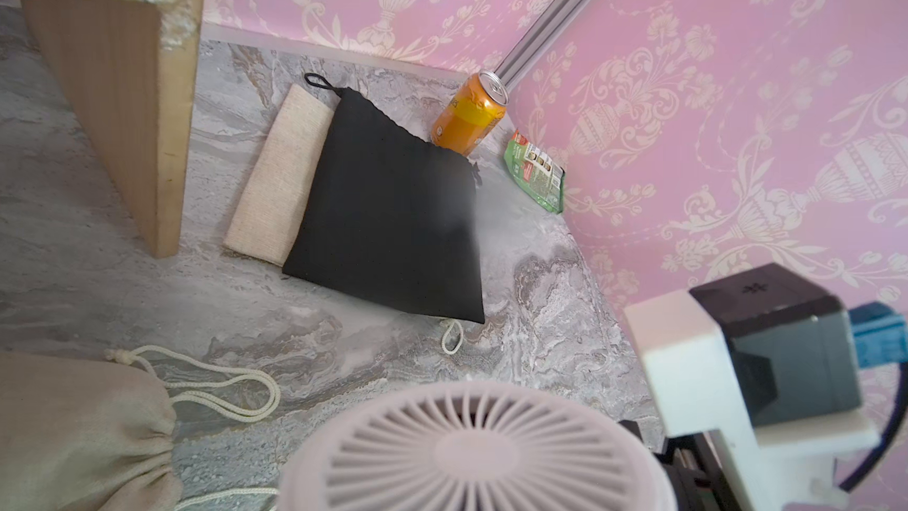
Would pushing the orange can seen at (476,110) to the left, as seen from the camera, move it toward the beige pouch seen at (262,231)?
Yes.
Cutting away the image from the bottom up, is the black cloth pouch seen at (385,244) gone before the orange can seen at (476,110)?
Yes.
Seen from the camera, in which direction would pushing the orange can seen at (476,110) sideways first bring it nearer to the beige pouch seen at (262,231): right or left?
Left.
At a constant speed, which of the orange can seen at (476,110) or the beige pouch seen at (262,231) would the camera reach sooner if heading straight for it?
The beige pouch.
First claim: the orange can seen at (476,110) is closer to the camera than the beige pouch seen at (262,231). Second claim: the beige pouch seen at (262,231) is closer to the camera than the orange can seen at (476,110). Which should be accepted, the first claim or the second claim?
The second claim.
